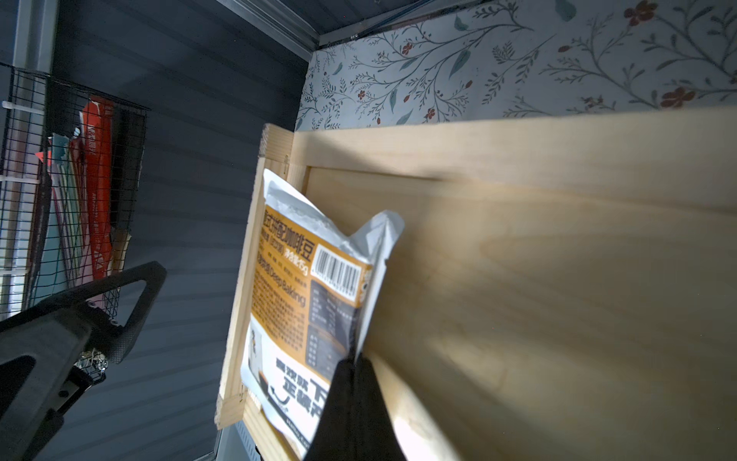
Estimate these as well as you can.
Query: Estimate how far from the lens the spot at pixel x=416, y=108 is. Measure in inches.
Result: 14.0in, roughly.
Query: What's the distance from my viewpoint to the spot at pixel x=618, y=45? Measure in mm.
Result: About 221mm.
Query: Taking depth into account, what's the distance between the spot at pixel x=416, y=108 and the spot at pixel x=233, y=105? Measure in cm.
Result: ~37.6cm
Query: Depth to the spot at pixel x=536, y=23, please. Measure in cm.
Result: Approximately 26.5cm.
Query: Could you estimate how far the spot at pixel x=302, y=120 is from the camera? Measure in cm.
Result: Depth: 55.2cm.
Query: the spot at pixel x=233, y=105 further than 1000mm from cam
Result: No
